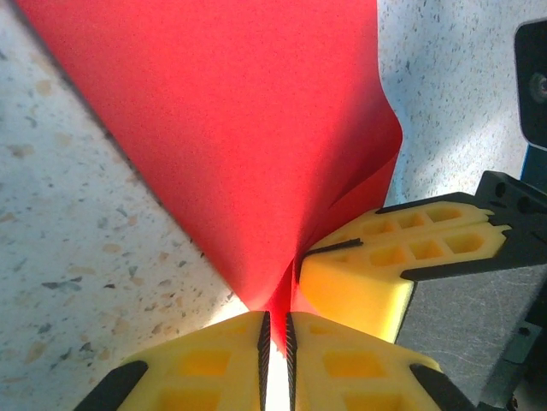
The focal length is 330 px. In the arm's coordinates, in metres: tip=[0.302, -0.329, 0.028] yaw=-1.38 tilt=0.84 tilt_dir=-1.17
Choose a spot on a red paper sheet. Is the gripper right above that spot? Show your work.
Red paper sheet: at (248, 109)
Where the gripper would land: (241, 305)
Offset right in the picture: about 0.005 m
Offset up in the picture: about 0.058 m
Picture right, in the arm's axes = (cos(yaw), sin(yaw)) = (cos(-1.38), sin(-1.38)) = (0.190, -0.982)
Picture up, in the arm's axes = (-sin(yaw), cos(yaw)) = (0.982, 0.190)
Move = offset right * picture right + offset up * picture up = 0.005 * (0.190, -0.982) + 0.058 * (0.982, 0.190) = (0.058, 0.006) m
Target = tip + move = (0.302, -0.329) + (0.058, 0.006) = (0.360, -0.323) m
Distance to move = sqrt(0.058^2 + 0.006^2) = 0.058 m
Lined up (within 0.02 m)? 0.058 >= 0.02, so no
